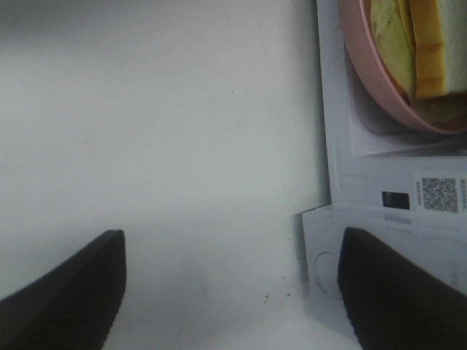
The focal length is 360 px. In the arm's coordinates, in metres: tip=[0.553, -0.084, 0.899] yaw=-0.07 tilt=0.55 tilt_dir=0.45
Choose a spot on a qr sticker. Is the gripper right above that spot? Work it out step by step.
Qr sticker: at (439, 194)
Going straight down, the gripper lands at: (124, 185)
Error right in the image: about 0.146 m
Error up in the image: about 0.003 m
Image right, in the arm's axes = (cos(yaw), sin(yaw)) = (cos(-0.07), sin(-0.07)) = (0.998, -0.070)
Image up, in the arm's axes = (-sin(yaw), cos(yaw)) = (0.070, 0.998)
Move = error right * image right + error up * image up = 0.146 * (0.998, -0.070) + 0.003 * (0.070, 0.998) = (0.146, -0.007) m
Target = tip + move = (0.553, -0.084) + (0.146, -0.007) = (0.699, -0.091) m
Length of the move = sqrt(0.146^2 + (-0.007)^2) = 0.146 m
Lined up (within 0.02 m)? 0.146 >= 0.02, so no
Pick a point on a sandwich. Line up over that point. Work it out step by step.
Sandwich: at (424, 44)
Going straight down, the gripper lands at: (124, 185)
Error right in the image: about 0.199 m
Error up in the image: about 0.101 m
Image right, in the arm's axes = (cos(yaw), sin(yaw)) = (cos(-0.07), sin(-0.07)) = (0.998, -0.070)
Image up, in the arm's axes = (-sin(yaw), cos(yaw)) = (0.070, 0.998)
Move = error right * image right + error up * image up = 0.199 * (0.998, -0.070) + 0.101 * (0.070, 0.998) = (0.206, 0.087) m
Target = tip + move = (0.553, -0.084) + (0.206, 0.087) = (0.759, 0.003) m
Length of the move = sqrt(0.206^2 + 0.087^2) = 0.224 m
Lined up to begin with (within 0.02 m)? 0.224 >= 0.02, so no
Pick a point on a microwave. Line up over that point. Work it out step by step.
Microwave: at (380, 168)
Going straight down, the gripper lands at: (124, 185)
Error right in the image: about 0.148 m
Error up in the image: about 0.013 m
Image right, in the arm's axes = (cos(yaw), sin(yaw)) = (cos(-0.07), sin(-0.07)) = (0.998, -0.070)
Image up, in the arm's axes = (-sin(yaw), cos(yaw)) = (0.070, 0.998)
Move = error right * image right + error up * image up = 0.148 * (0.998, -0.070) + 0.013 * (0.070, 0.998) = (0.149, 0.003) m
Target = tip + move = (0.553, -0.084) + (0.149, 0.003) = (0.702, -0.081) m
Length of the move = sqrt(0.149^2 + 0.003^2) = 0.149 m
Lined up to begin with (within 0.02 m)? 0.149 >= 0.02, so no
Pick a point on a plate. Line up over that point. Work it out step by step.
Plate: at (364, 66)
Going straight down, the gripper lands at: (124, 185)
Error right in the image: about 0.155 m
Error up in the image: about 0.084 m
Image right, in the arm's axes = (cos(yaw), sin(yaw)) = (cos(-0.07), sin(-0.07)) = (0.998, -0.070)
Image up, in the arm's axes = (-sin(yaw), cos(yaw)) = (0.070, 0.998)
Move = error right * image right + error up * image up = 0.155 * (0.998, -0.070) + 0.084 * (0.070, 0.998) = (0.161, 0.073) m
Target = tip + move = (0.553, -0.084) + (0.161, 0.073) = (0.714, -0.011) m
Length of the move = sqrt(0.161^2 + 0.073^2) = 0.177 m
Lined up to begin with (within 0.02 m)? 0.177 >= 0.02, so no
